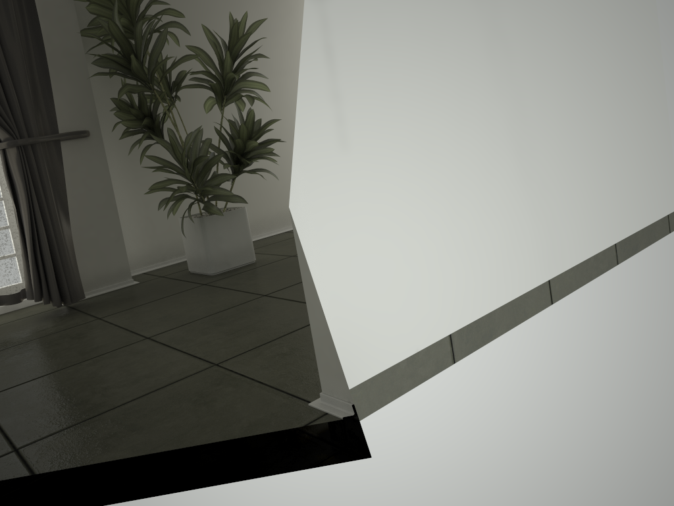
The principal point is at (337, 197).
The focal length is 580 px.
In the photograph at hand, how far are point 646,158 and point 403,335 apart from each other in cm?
186

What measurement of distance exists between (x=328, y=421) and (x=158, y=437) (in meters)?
0.45

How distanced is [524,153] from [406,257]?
2.42 feet

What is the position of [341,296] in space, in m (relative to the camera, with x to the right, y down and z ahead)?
(0.01, 0.27, 1.59)

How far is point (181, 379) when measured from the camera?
188 centimetres

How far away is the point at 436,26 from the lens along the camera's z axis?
1876mm

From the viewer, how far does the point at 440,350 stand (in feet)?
6.06

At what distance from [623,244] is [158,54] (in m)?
2.67

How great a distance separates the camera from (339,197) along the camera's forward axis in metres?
1.59

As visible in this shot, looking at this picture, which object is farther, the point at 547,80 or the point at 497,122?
the point at 547,80

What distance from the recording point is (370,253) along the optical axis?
166 cm

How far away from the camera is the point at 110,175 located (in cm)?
386

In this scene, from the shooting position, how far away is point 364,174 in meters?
1.66

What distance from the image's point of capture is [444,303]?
1.86m

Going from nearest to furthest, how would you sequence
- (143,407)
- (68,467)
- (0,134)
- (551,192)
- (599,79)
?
(68,467)
(143,407)
(551,192)
(599,79)
(0,134)

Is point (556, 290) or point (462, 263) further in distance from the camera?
point (556, 290)

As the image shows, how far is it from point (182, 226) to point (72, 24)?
138 centimetres

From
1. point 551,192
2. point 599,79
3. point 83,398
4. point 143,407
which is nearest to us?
point 143,407

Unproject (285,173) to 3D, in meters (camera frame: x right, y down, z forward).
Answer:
(-0.42, -0.20, 4.77)

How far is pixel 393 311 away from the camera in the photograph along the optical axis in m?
1.72

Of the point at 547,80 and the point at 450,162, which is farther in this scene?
the point at 547,80

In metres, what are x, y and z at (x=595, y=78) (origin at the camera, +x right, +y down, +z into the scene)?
(1.14, -0.53, 2.56)

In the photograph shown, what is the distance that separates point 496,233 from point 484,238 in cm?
8
